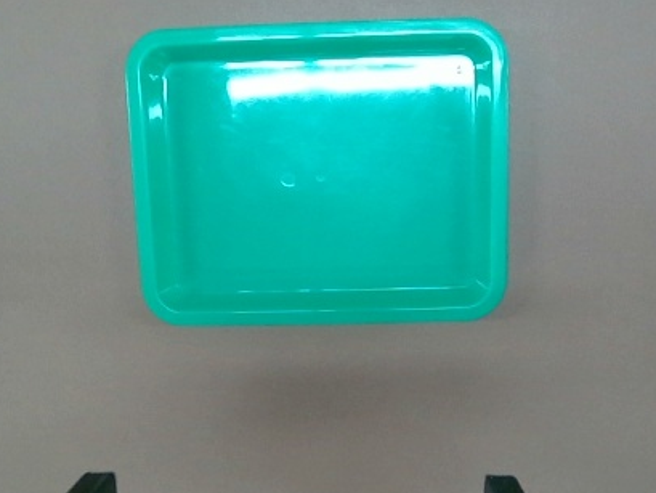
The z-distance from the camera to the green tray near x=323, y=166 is 0.577 meters.
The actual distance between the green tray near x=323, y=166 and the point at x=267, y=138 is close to 0.057 meters.
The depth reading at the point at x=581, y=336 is 0.583 meters.
